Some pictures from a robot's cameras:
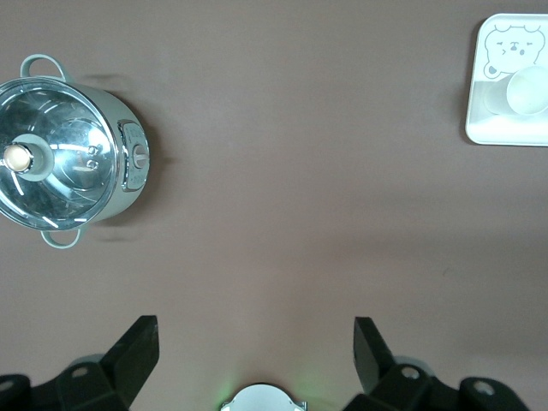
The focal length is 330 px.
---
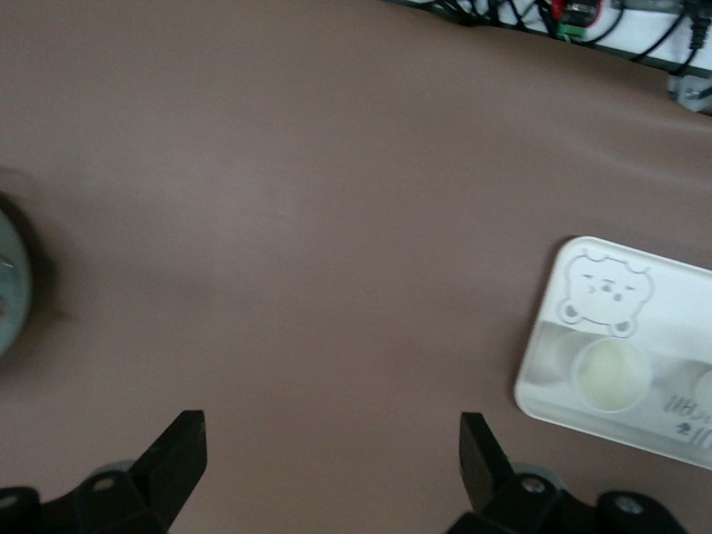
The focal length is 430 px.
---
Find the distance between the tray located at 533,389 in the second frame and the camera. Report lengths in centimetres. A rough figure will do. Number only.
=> 50
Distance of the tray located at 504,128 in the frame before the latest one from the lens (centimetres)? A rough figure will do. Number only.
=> 60
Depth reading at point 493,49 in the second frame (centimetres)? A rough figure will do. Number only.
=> 49
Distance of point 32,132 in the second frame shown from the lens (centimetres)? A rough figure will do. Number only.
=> 52
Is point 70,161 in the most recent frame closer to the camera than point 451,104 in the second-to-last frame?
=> yes
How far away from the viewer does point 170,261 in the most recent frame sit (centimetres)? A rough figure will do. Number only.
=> 52
